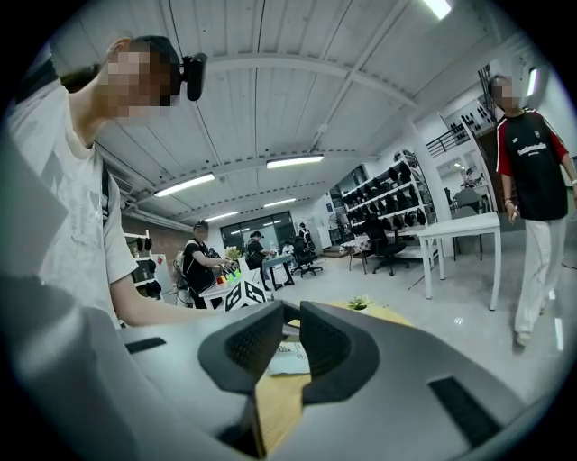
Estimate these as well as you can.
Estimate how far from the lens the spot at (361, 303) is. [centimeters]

42cm.

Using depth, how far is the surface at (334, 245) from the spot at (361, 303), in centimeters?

481cm.

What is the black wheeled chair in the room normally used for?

Sitting on

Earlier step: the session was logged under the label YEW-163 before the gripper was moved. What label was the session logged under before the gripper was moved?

The session was logged under the label YEW-163.

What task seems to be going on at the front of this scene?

Someone in a white T-shirt seems to be working at a table with a hand-held or robot gripper.

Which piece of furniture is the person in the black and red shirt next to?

A white table

